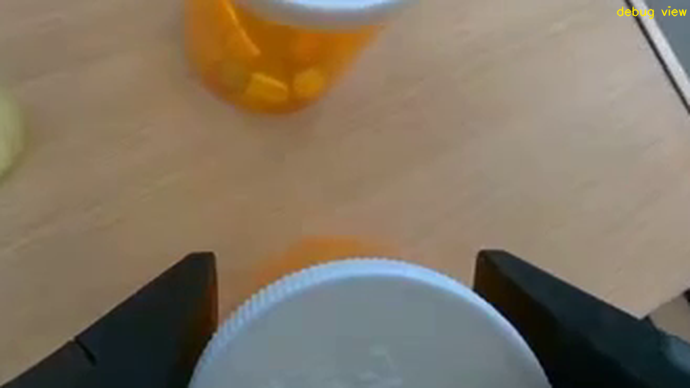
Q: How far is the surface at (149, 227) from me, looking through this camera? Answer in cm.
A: 14.6 centimeters
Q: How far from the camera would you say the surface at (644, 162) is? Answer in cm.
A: 17.6 centimeters
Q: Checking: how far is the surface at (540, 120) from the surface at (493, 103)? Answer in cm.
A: 1.2 centimeters
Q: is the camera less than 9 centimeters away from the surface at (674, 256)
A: no
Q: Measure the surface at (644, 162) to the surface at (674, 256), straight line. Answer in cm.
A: 2.4 centimeters
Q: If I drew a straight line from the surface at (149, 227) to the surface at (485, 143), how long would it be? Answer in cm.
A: 8.1 centimeters
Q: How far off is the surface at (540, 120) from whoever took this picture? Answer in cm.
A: 17.1 centimeters
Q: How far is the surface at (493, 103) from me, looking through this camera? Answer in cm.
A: 16.9 centimeters
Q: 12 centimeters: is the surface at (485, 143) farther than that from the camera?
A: yes
